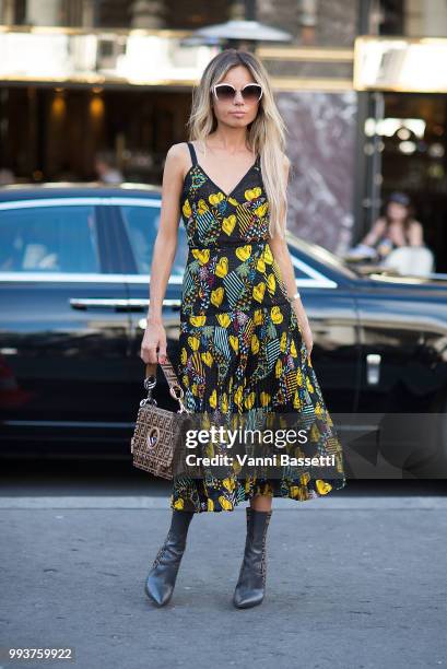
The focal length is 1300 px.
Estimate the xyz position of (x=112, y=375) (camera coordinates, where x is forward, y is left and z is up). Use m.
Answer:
(6.46, 0.55, -0.20)

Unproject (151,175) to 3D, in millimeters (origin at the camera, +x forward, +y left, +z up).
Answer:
(13602, 754, 1662)

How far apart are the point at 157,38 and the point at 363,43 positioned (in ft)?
6.18

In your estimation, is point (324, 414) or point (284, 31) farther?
point (284, 31)

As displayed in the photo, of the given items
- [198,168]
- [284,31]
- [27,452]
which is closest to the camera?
[198,168]

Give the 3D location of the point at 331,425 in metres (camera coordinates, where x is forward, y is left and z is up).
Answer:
(4.60, -0.38, -0.32)

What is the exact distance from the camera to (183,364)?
14.7ft

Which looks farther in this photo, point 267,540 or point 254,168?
point 267,540

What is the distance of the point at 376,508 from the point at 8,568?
74.2 inches

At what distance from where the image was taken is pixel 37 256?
6.71 metres

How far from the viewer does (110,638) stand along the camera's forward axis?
423 centimetres

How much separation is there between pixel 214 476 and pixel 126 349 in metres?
2.12

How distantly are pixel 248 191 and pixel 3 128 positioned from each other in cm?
938

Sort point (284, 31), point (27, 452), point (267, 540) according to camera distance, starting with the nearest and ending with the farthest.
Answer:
point (267, 540) < point (27, 452) < point (284, 31)

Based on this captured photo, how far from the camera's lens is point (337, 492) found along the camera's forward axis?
670 centimetres

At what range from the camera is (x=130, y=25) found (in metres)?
12.0

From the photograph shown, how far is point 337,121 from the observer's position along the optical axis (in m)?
12.0

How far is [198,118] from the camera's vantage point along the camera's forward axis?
450 centimetres

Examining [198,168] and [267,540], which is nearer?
[198,168]

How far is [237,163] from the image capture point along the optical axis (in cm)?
445

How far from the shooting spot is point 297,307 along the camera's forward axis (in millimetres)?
4578

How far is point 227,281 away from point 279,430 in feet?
1.83

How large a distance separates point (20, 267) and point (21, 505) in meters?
1.31
